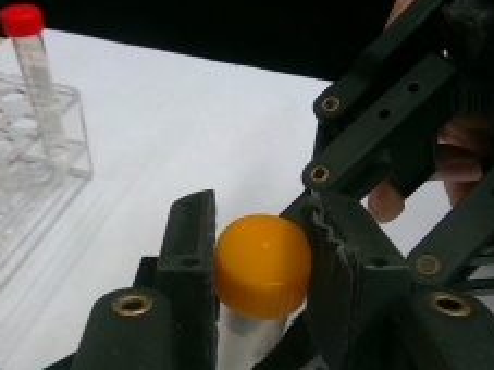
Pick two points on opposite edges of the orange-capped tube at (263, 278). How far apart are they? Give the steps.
Actual span ≈ 1.9 cm
Edges: (263, 216), (263, 318)
Apparent span = 318 − 216 = 102 px
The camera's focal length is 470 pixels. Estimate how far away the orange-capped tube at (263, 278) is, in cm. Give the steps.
Depth = focal length × actual span ÷ apparent span = 470 × 1.9 ÷ 102 = 8.8 cm
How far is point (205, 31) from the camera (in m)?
0.887
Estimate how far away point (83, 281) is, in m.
0.285
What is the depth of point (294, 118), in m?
0.418
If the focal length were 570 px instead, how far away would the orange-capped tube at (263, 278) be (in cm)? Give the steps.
Depth = focal length × actual span ÷ apparent span = 570 × 1.9 ÷ 102 = 10.6 cm
